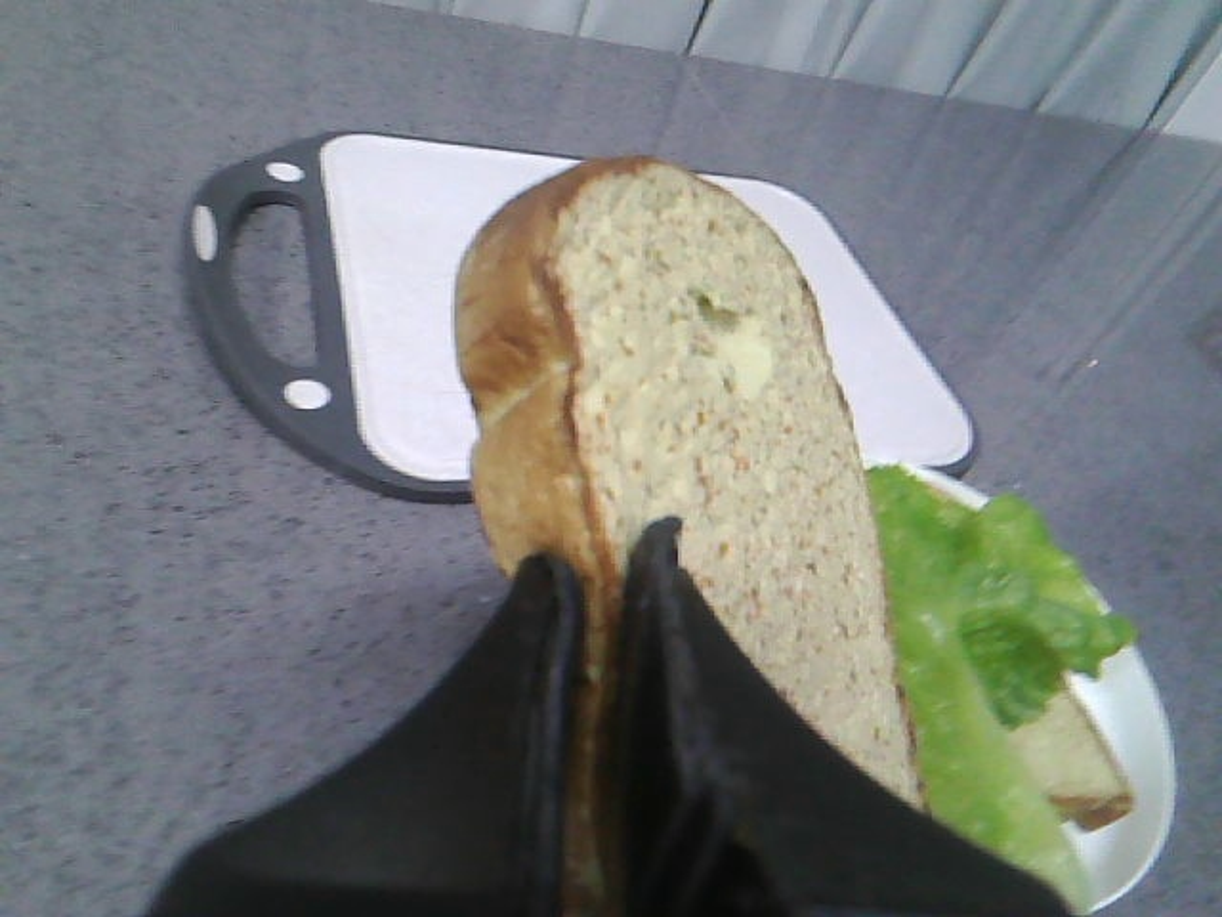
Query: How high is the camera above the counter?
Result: It's 0.263 m up.
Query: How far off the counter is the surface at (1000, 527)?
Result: It's 0.044 m up.
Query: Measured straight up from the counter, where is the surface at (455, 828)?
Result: Its height is 0.201 m.
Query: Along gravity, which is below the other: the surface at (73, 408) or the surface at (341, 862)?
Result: It's the surface at (73, 408).
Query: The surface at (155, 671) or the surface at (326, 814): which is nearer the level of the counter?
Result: It's the surface at (155, 671).
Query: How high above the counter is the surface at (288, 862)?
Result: It's 0.202 m up.
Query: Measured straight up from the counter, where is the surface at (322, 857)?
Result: Its height is 0.201 m.
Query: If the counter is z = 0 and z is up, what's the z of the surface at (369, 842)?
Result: It's 0.201 m up.
